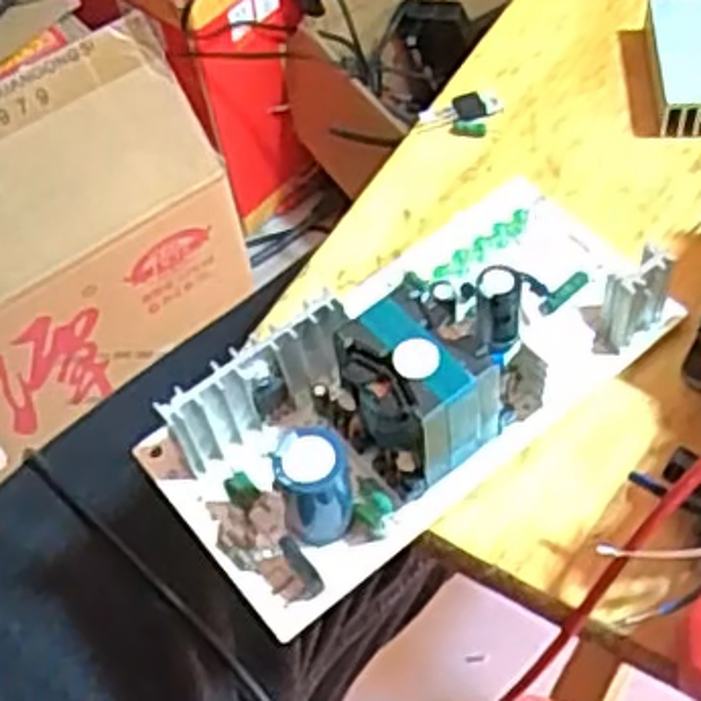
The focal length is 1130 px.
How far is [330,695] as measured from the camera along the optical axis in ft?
1.423

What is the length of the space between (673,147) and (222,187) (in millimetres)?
430

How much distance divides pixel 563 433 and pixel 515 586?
0.046 metres

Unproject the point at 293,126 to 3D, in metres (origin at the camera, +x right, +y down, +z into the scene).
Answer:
(-0.051, -0.201, 1.011)

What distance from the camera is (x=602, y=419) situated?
1.036 ft

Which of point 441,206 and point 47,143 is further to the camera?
point 47,143

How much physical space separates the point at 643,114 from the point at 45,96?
42.6cm

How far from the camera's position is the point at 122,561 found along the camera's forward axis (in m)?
0.384

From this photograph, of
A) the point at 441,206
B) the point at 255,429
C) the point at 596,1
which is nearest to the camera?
the point at 255,429

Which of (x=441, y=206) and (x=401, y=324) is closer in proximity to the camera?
(x=401, y=324)

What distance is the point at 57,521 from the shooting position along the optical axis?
392 mm

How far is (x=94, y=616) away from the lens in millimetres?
380

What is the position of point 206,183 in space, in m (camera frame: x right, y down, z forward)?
(-0.094, -0.108, 0.732)

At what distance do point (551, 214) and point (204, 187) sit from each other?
421mm

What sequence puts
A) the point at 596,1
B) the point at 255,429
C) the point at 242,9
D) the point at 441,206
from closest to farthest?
the point at 255,429 < the point at 441,206 < the point at 596,1 < the point at 242,9

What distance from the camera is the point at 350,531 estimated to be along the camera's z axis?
29.6cm

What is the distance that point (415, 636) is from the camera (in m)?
0.850

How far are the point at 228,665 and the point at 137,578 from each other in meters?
0.042

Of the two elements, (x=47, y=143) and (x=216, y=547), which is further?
(x=47, y=143)

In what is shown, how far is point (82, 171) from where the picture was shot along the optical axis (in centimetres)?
70.3

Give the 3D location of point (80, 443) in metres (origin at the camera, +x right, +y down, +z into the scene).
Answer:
(-0.100, 0.035, 0.421)

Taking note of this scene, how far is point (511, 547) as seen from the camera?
0.297m

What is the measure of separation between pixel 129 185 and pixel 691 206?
1.439ft
